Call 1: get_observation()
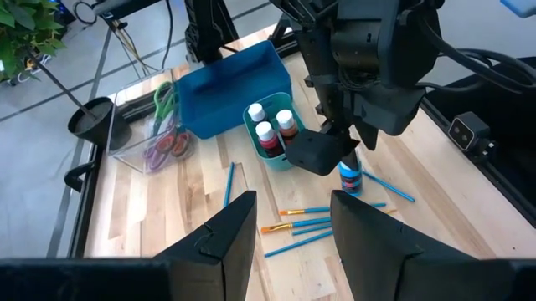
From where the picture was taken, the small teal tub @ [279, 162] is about 484 millimetres away.
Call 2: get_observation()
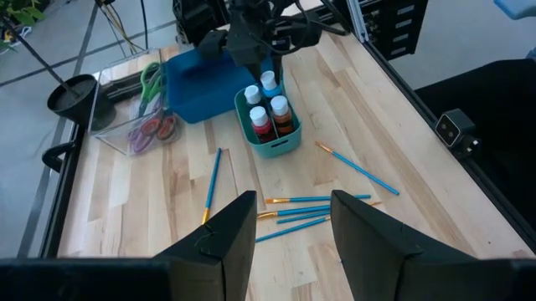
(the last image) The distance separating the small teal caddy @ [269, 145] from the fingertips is 358 millimetres.
